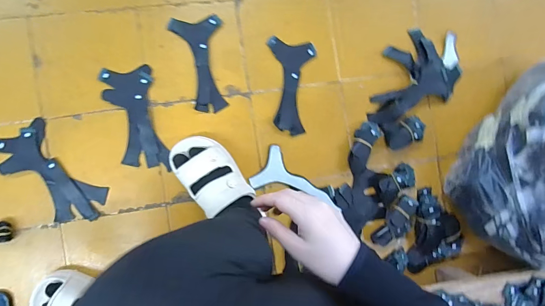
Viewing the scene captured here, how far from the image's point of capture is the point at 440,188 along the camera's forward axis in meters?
0.708

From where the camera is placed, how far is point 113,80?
2.040 feet

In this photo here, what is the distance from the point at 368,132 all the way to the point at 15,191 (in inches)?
27.14

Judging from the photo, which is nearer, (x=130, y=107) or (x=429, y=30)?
(x=130, y=107)

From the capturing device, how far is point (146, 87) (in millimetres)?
632

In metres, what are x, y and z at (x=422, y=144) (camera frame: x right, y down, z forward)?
(0.333, -0.018, 0.705)

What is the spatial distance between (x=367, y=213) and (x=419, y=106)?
0.272m

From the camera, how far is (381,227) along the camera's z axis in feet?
2.229

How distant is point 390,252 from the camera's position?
0.687 meters

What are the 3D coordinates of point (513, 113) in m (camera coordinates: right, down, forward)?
(0.463, -0.076, 0.613)

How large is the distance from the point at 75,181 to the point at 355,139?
1.847 feet

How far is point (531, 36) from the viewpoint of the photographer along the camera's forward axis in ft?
2.536

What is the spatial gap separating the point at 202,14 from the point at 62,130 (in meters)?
0.356

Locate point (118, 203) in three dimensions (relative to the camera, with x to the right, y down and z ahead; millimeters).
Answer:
(-303, 99, 626)

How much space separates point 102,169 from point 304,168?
1.315ft

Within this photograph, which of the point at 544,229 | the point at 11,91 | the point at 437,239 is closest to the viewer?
the point at 544,229

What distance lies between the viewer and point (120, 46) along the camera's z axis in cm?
62.4

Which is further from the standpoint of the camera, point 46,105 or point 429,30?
point 429,30

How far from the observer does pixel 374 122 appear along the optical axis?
2.265 feet

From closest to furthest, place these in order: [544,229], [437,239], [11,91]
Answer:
[544,229], [11,91], [437,239]

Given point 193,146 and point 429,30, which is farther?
point 429,30

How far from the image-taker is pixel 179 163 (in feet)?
1.970

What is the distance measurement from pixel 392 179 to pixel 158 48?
0.545m
